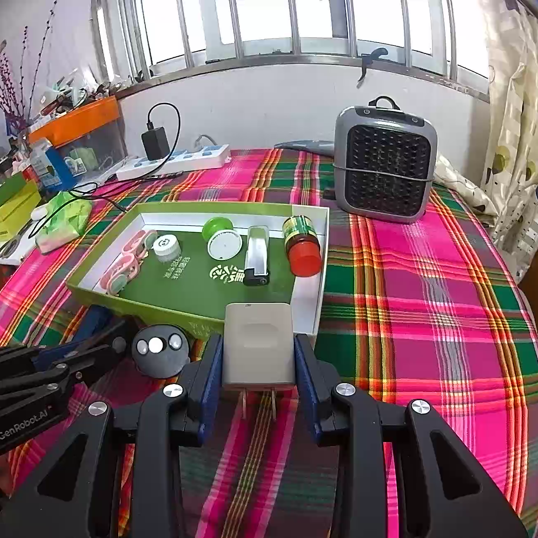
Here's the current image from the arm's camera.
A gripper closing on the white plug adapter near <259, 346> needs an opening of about 3.1 centimeters.
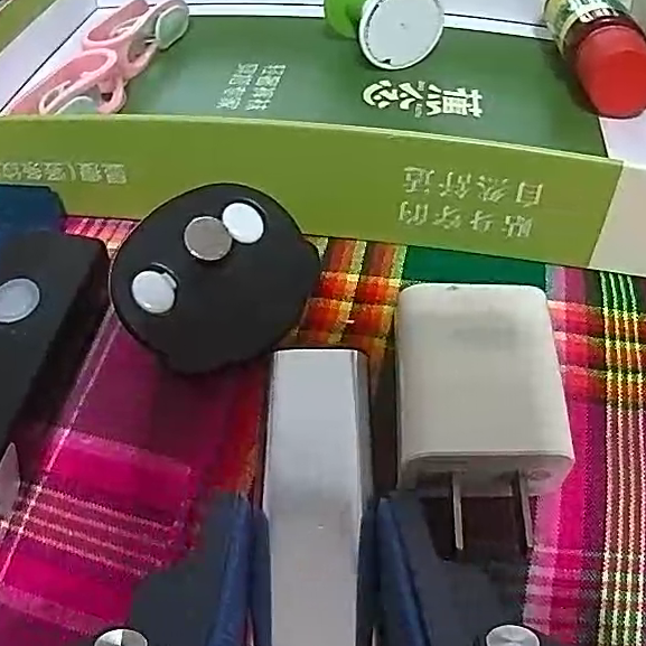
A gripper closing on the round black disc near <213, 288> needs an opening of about 4.5 centimeters.
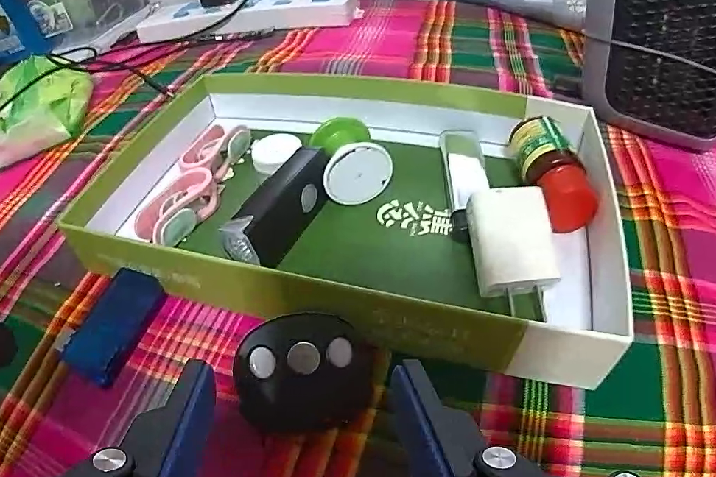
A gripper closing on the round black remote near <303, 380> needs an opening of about 4.7 centimeters.
